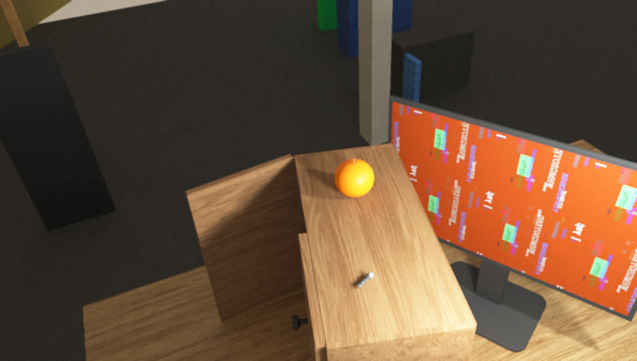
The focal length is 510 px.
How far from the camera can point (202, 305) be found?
3.864 ft

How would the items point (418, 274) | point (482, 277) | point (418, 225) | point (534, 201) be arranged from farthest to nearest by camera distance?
1. point (482, 277)
2. point (534, 201)
3. point (418, 225)
4. point (418, 274)

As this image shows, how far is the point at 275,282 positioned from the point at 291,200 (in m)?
0.219

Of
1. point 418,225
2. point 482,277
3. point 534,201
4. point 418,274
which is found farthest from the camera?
point 482,277

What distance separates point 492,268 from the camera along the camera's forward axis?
1.072 meters

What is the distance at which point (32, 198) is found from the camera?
88.18 inches

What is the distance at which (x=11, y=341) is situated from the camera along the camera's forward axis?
1883mm

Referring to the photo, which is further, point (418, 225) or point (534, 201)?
point (534, 201)

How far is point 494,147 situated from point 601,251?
0.829 feet

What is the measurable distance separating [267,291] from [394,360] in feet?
1.703

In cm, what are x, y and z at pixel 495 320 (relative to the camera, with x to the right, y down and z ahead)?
(37.4, 29.5, 108.8)

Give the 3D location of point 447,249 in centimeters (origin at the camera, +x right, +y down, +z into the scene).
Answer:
(31.9, 17.0, 127.3)

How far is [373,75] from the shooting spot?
8.193 feet

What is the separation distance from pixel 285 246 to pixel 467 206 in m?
0.387

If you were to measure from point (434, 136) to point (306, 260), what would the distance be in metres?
0.372

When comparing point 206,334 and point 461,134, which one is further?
point 206,334

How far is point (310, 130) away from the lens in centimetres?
291.6

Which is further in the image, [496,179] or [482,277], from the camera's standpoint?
[482,277]

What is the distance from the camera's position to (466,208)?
1017 millimetres

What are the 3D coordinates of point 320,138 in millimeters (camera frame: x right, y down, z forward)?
(10, -230, 2841)

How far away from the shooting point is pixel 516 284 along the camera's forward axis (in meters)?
1.160

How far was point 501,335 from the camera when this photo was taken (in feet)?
3.467

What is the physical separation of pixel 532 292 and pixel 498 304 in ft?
0.296
